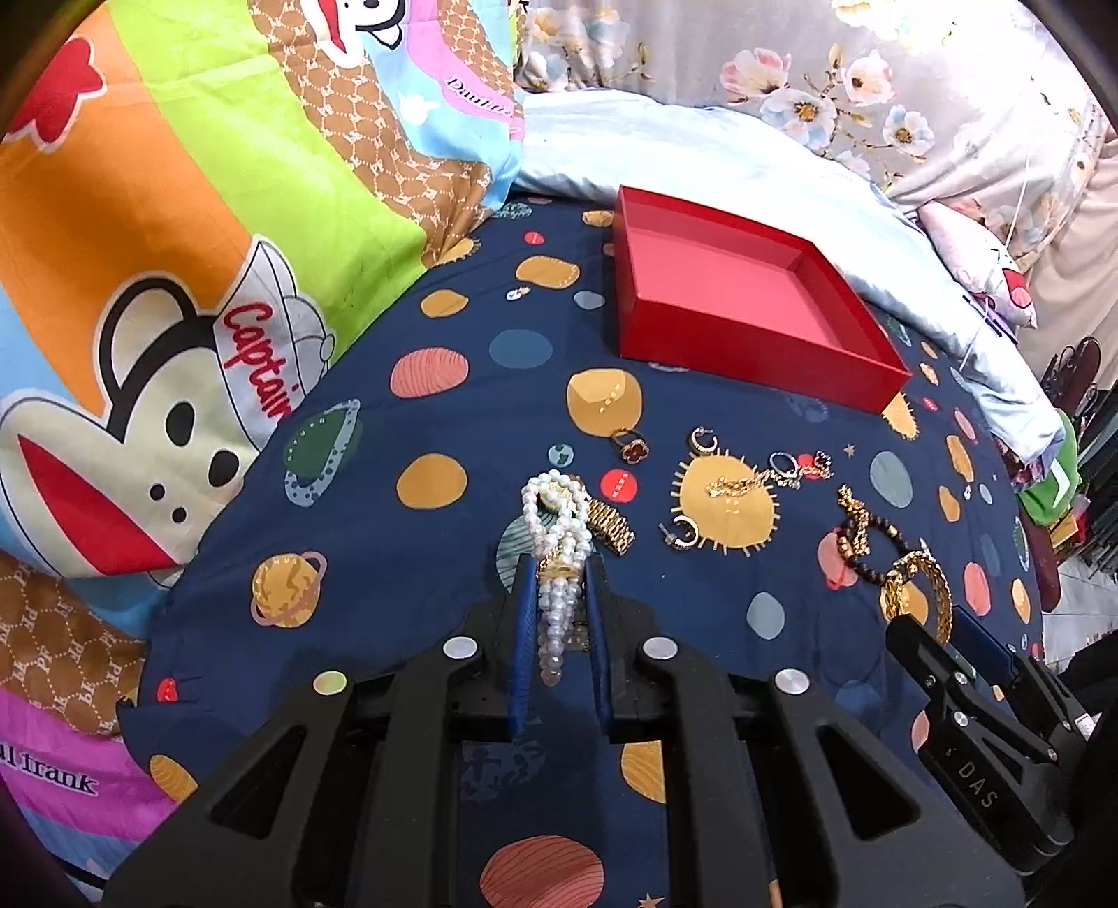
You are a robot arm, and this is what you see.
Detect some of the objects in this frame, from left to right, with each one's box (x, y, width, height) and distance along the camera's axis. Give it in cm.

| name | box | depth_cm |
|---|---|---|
| light blue blanket | [518, 89, 545, 373] | 49.0 |
| gold ring | [537, 558, 45, 23] | 11.8 |
| red box | [614, 187, 296, 226] | 35.7 |
| gold hoop earring | [658, 515, 42, 36] | 20.5 |
| dark beaded bracelet | [836, 489, 75, 98] | 22.3 |

